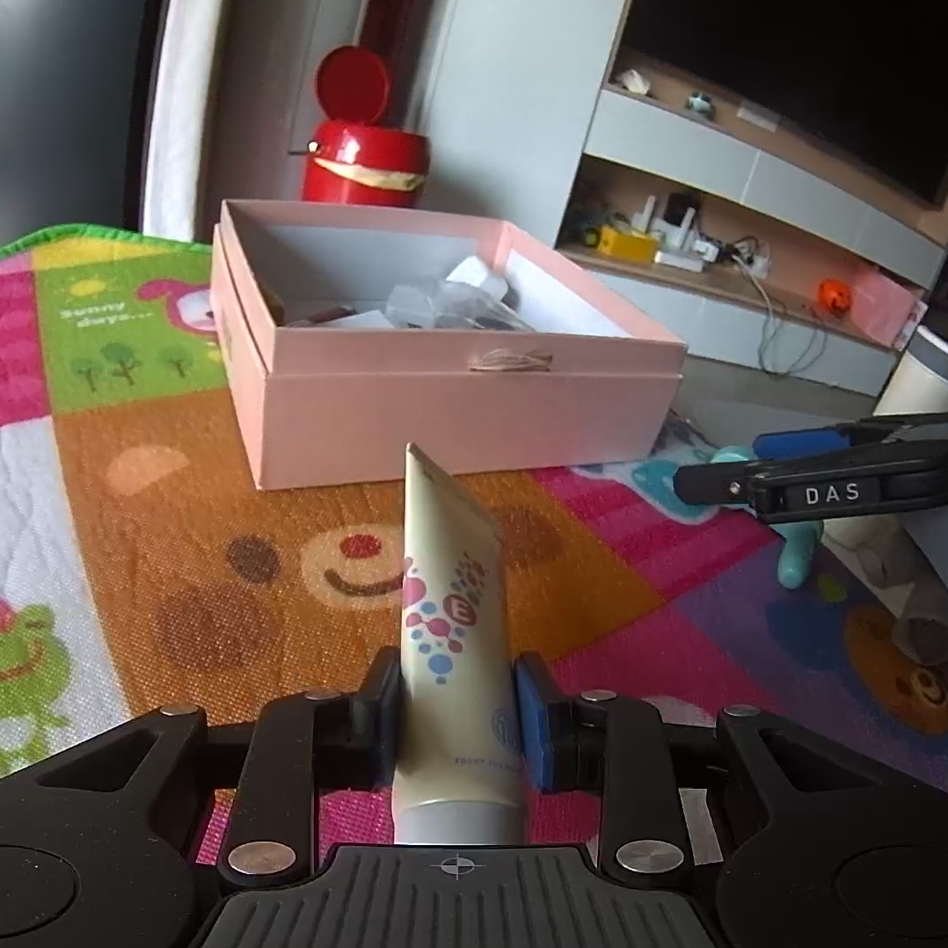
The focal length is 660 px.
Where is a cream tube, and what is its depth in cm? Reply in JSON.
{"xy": [460, 790], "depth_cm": 11.1}
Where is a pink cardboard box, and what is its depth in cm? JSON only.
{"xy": [328, 404], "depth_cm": 23.4}
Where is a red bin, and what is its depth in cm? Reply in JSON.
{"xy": [357, 163], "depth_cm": 110.1}
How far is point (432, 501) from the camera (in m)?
0.166
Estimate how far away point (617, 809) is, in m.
0.071
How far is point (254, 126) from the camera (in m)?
1.187
